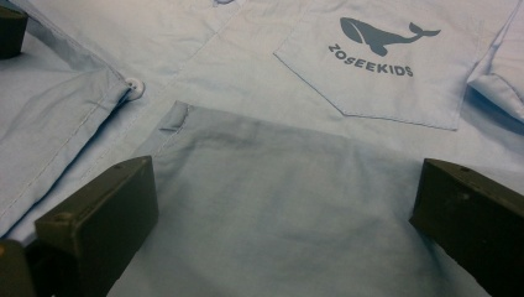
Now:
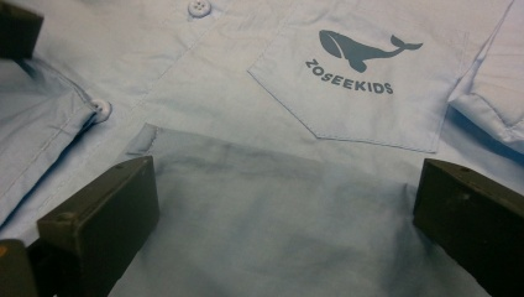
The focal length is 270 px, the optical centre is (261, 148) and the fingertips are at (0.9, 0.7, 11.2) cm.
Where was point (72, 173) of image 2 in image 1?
[110, 147]
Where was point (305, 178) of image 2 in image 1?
[333, 153]
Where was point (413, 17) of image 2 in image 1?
[430, 6]
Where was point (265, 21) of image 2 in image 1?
[287, 8]
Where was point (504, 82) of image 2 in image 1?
[521, 64]
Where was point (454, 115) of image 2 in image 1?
[472, 96]
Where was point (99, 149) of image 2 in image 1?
[135, 124]
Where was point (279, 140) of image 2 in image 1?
[308, 117]
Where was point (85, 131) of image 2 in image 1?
[120, 108]
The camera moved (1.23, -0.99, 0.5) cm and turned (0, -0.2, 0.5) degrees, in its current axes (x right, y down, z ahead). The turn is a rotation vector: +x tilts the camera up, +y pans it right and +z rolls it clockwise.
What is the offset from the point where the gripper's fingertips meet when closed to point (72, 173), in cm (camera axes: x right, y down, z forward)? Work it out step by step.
Match in image 1: (110, 147)
Lens distortion: small
Corrected for the turn = (110, 147) rotated by (0, 0.2, -0.5) degrees = (111, 148)
Parallax in x = 111 - 72 = 39 px
Pixels from centre = 111 - 261 = -150 px
Depth = (focal length · move right - pixels from centre · move ahead) / parallax = (270 · 1.23 - (-150) · 0.5) / 39 = (332.1 - (-75)) / 39 = 407.1 / 39 = 10.4 cm
Right of the camera = (x - centre x) · depth / focal length = (72 - 261) · 10.4 / 270 = -7.3 cm
Down from the camera = (y - centre y) · depth / focal length = (173 - 148) · 10.4 / 270 = 1.0 cm
From the fingertips = (right, down, depth) - fingertips = (-7.3, 1.0, 10.4) - (0.9, 0.7, 11.2) = (-8.2, 0.3, -0.8) cm
Would the fingertips close on that exact spot? no
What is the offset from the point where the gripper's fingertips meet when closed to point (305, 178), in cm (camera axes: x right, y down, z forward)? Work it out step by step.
Match in image 1: (333, 153)
Lens distortion: small
Corrected for the turn = (333, 153) rotated by (0, 0.2, -0.5) degrees = (334, 152)
Parallax in x = 334 - 305 = 29 px
Pixels from centre = 334 - 261 = 73 px
Depth = (focal length · move right - pixels from centre · move ahead) / parallax = (270 · 1.23 - 73 · 0.5) / 29 = (332.1 - 36.5) / 29 = 295.6 / 29 = 10.2 cm
Right of the camera = (x - centre x) · depth / focal length = (305 - 261) · 10.2 / 270 = 1.7 cm
Down from the camera = (y - centre y) · depth / focal length = (178 - 148) · 10.2 / 270 = 1.1 cm
From the fingertips = (right, down, depth) - fingertips = (1.7, 1.1, 10.2) - (0.9, 0.7, 11.2) = (0.8, 0.4, -1.0) cm
Would the fingertips close on that exact spot? yes
